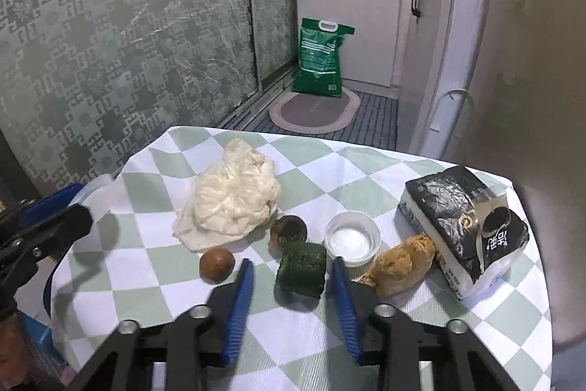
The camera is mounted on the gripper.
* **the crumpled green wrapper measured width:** 2 cm
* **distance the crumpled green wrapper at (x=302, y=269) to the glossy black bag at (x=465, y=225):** 8 cm
